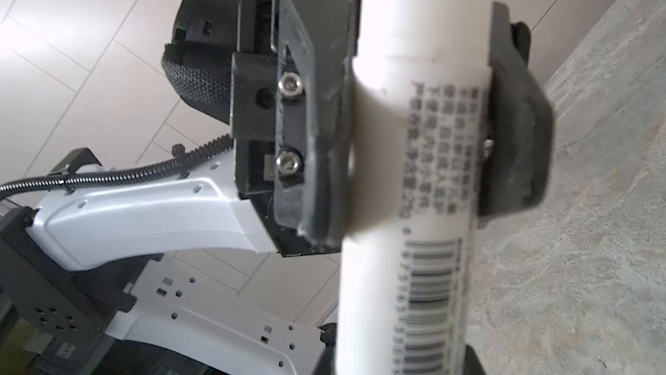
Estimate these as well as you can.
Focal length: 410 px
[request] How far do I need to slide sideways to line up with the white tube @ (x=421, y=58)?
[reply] Right: 6 millimeters.
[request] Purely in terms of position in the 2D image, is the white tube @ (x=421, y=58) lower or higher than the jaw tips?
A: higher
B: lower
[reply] A: higher
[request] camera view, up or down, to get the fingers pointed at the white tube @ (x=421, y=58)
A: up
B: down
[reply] A: up
